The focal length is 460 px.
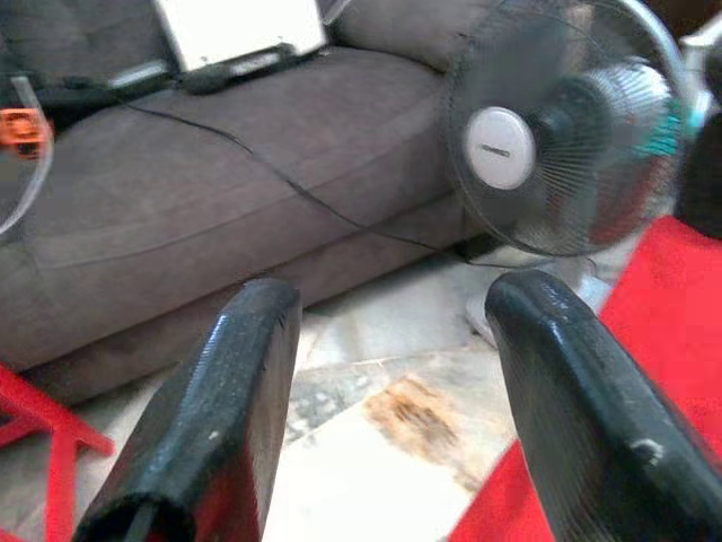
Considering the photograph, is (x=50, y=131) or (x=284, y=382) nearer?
(x=284, y=382)

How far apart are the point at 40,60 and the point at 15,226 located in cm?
47.8

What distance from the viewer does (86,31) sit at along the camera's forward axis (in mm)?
885

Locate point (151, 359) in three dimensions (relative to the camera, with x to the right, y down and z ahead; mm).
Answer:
(-359, 153, 772)

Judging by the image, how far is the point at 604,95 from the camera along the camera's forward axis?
1.564ft

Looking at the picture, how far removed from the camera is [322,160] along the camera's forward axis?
0.681 m

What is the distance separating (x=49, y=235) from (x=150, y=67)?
1.234 ft

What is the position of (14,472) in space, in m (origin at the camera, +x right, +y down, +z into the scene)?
(-0.585, 0.341, 0.762)

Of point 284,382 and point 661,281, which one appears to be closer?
point 284,382

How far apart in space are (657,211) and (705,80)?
158mm

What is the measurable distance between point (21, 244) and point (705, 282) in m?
0.758

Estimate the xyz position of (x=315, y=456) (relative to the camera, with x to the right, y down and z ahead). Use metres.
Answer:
(-0.075, 0.293, 0.711)

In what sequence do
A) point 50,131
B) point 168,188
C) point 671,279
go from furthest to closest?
point 50,131, point 168,188, point 671,279

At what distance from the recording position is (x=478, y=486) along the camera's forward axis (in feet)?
2.092

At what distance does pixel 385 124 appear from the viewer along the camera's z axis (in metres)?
0.702

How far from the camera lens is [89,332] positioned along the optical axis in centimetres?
66.6

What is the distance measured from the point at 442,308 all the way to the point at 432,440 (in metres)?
0.280

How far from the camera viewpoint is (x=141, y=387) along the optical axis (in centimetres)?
86.9

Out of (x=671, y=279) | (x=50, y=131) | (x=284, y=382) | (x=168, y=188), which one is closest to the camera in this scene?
(x=284, y=382)

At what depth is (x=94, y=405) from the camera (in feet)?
2.800

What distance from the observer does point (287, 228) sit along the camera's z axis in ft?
2.309

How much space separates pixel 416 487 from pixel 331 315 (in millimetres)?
388

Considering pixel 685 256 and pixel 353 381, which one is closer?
pixel 685 256
